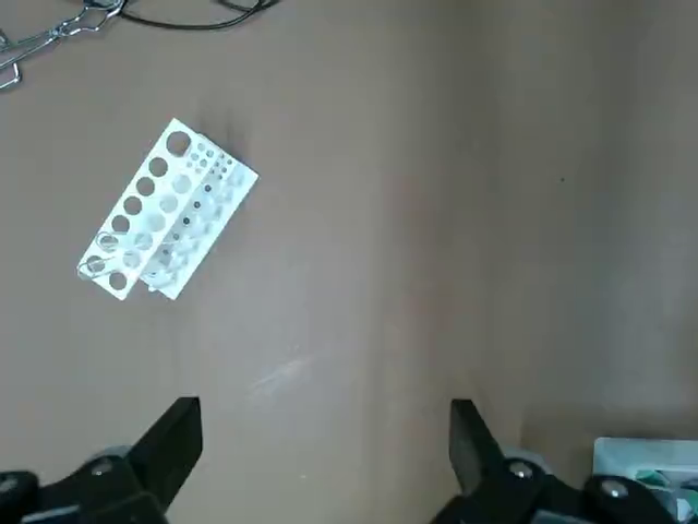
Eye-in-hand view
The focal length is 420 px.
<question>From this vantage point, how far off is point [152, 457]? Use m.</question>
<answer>0.107m</answer>
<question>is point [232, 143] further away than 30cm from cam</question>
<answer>yes</answer>
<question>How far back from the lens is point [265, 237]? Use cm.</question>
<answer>60.6cm</answer>
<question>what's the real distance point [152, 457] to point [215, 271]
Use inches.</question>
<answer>20.8in</answer>
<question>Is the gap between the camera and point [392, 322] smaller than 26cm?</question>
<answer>no</answer>
